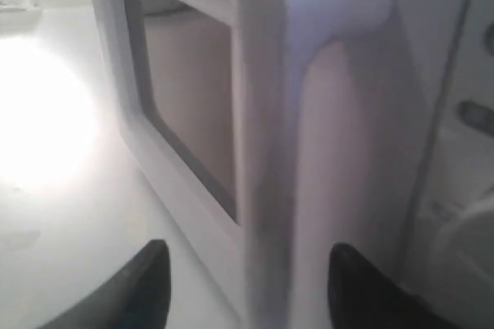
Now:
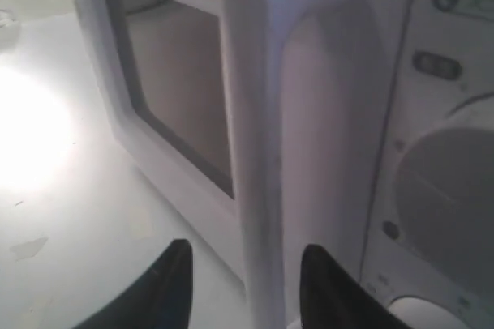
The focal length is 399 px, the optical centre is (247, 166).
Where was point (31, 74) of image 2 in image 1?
[45, 60]
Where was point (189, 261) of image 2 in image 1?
on the gripper
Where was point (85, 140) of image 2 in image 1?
[90, 135]
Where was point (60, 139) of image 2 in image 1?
[64, 131]
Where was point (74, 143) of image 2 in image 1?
[78, 137]
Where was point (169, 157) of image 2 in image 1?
[174, 165]
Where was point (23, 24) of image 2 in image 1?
[45, 10]
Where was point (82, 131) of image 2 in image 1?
[88, 125]
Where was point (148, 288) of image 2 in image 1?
on the gripper
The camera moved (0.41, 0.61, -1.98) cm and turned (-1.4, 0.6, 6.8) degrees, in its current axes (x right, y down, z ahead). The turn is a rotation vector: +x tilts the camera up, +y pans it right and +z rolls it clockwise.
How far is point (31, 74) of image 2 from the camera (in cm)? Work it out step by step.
Same point in image 1: (45, 60)
Lens distortion: small
Corrected for the turn = (45, 60) rotated by (1.4, -0.6, -6.8) degrees = (27, 74)
Shift in x = 27 − 31 = -4 px, too small to triangulate
Depth ≈ 64.1 cm
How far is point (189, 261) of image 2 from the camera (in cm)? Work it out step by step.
Same point in image 1: it moves with the camera, so can't triangulate
Depth ≈ 11.1 cm
